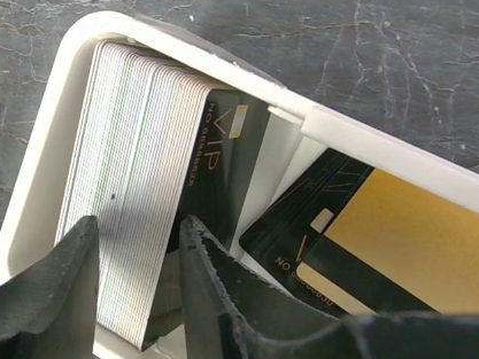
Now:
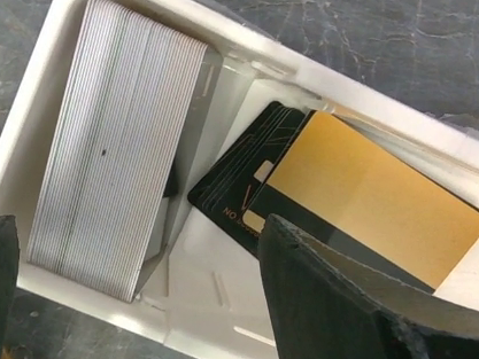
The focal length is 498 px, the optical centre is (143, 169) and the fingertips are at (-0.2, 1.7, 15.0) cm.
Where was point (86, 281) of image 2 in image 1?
[104, 322]
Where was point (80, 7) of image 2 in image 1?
[88, 53]
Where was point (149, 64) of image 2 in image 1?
[148, 108]
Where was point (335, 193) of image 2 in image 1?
[412, 254]
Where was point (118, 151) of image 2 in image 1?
[126, 197]
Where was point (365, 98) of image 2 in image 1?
[389, 153]
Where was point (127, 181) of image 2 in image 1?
[134, 229]
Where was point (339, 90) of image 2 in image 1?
[353, 143]
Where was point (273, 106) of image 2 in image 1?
[331, 151]
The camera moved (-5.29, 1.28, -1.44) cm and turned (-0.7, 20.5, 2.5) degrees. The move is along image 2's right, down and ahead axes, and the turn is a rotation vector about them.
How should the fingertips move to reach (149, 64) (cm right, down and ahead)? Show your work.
Match in image 1: (148, 108)
Lens distortion: small
Without the rotation = (148, 108) rotated by (0.7, -20.5, -2.5) degrees = (-41, 102)
Parallax in x = -41 − 149 = -190 px
Pixels from centre = -41 − 143 = -184 px
Depth = (focal length × move right − pixels from centre × move ahead) / parallax = (498 × (-5.29) − (-184) × (-1.44)) / (-190) = (-2634.42 − 264.96) / (-190) = -2899.38 / (-190) = 15.3 cm
Right of the camera = (x − centre x) × depth / focal length = (149 − 143) × 15.3 / 498 = 0.2 cm
Down from the camera = (y − centre y) × depth / focal length = (64 − 169) × 15.3 / 498 = -3.2 cm
From the fingertips = (right, down, depth) − fingertips = (0.2, -3.2, 15.3) − (-0.2, 1.7, 15.0) = (0.4, -4.9, 0.3) cm
Between the fingers? no
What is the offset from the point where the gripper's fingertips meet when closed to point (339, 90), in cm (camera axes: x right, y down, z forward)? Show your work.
Match in image 1: (353, 143)
Lens distortion: small
Without the rotation = (353, 143) rotated by (0.7, -20.5, -2.5) degrees = (162, 134)
Parallax in x = 162 − 339 = -177 px
Pixels from centre = 162 − 143 = 19 px
Depth = (focal length × move right − pixels from centre × move ahead) / parallax = (498 × (-5.29) − 19 × (-1.44)) / (-177) = (-2634.42 − (-27.36)) / (-177) = -2607.06 / (-177) = 14.7 cm
Right of the camera = (x − centre x) × depth / focal length = (339 − 143) × 14.7 / 498 = 5.8 cm
Down from the camera = (y − centre y) × depth / focal length = (90 − 169) × 14.7 / 498 = -2.3 cm
From the fingertips = (right, down, depth) − fingertips = (5.8, -2.3, 14.7) − (-0.2, 1.7, 15.0) = (6.0, -4.0, -0.3) cm
Between the fingers? no
